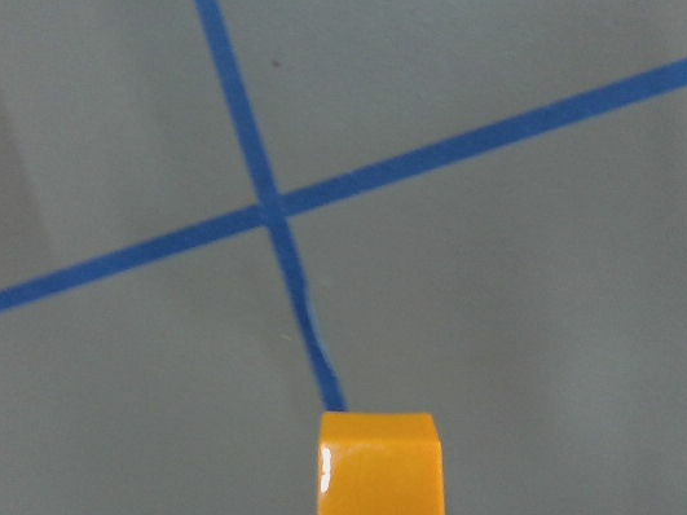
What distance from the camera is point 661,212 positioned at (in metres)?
0.23

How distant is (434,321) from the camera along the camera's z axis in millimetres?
250

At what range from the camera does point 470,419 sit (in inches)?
9.86

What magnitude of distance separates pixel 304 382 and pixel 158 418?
73 millimetres

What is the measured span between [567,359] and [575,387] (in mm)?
12

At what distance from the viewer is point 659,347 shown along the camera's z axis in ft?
0.78

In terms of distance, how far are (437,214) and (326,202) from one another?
0.05 m

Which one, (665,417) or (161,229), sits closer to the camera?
(665,417)

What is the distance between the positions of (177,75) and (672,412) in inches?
9.72

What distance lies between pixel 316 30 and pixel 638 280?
0.538 ft

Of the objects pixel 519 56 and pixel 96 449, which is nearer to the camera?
pixel 519 56

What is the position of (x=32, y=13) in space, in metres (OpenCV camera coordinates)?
(-0.139, -0.110, 0.269)

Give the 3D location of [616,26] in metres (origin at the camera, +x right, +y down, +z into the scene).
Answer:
(0.104, -0.088, 0.232)

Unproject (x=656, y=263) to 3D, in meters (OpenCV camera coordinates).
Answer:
(0.122, 0.002, 0.236)

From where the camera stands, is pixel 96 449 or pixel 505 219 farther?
pixel 96 449

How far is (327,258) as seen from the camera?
10.06 inches

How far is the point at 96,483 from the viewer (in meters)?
0.28

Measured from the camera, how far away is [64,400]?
28.1 centimetres

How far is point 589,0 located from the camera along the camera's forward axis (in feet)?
0.76

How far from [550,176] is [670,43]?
0.212 feet

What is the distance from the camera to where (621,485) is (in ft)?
0.80
